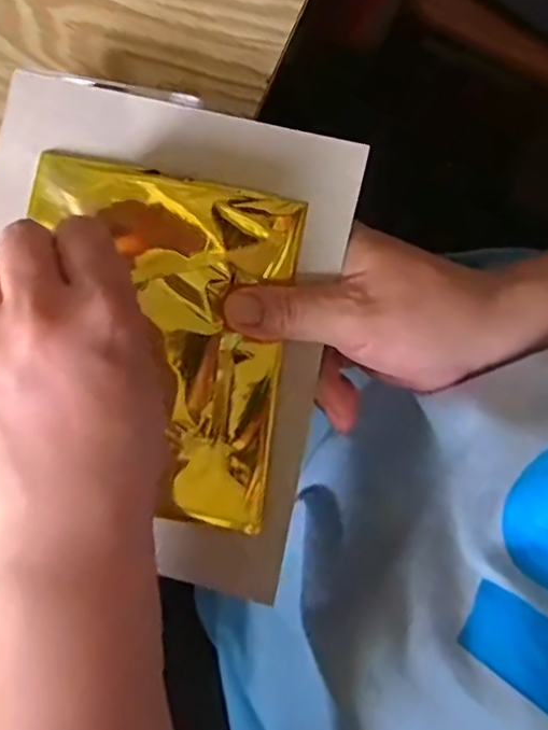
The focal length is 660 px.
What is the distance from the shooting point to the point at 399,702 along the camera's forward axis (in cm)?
24.9

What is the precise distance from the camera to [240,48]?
1.010 feet

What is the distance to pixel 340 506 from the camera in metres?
0.371

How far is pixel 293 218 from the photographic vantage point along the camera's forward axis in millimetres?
287

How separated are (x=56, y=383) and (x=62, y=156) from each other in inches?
4.73

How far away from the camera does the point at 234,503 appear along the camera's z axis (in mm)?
295

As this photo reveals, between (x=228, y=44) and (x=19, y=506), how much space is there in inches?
9.01

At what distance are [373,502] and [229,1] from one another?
257mm

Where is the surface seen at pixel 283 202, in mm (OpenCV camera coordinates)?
(4, -73, 285)

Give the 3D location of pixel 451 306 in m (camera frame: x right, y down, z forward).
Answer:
(0.070, -0.028, 0.279)

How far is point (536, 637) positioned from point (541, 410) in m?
0.069

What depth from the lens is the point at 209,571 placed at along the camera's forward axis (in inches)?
11.84

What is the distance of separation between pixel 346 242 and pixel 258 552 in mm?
133

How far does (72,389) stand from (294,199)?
13.0 cm

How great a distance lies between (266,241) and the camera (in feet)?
0.942

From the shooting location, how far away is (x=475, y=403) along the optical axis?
11.16 inches

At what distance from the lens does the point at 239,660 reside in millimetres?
432

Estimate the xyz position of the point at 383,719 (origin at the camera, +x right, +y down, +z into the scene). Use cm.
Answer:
(3.2, 10.4, 25.4)
